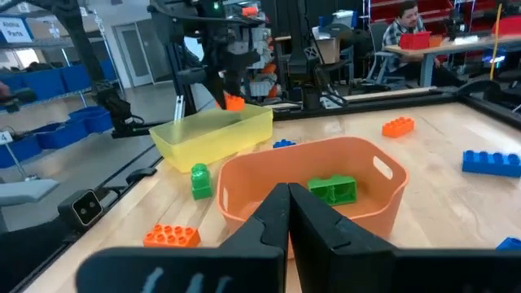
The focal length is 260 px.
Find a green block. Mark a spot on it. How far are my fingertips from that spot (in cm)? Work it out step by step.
Where the fingertips would meet: at (286, 192), depth ≈ 10.9 cm
Green block: at (334, 190), depth ≈ 35.2 cm
Forward = object depth - fingertip depth = 35.2 - 10.9 = 24.3 cm
Right of the fingertips ≈ 8.7 cm
Down from the fingertips ≈ 3.9 cm
Total distance = sqrt(forward^2 + right^2 + down^2) = sqrt(24.3^2 + 8.7^2 + 3.9^2) = 26.1 cm
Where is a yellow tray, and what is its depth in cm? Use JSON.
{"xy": [199, 138], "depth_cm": 52.2}
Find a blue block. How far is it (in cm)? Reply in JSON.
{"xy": [498, 163], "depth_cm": 35.8}
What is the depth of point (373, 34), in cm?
324.6
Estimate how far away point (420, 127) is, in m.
0.553
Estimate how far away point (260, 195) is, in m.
0.381
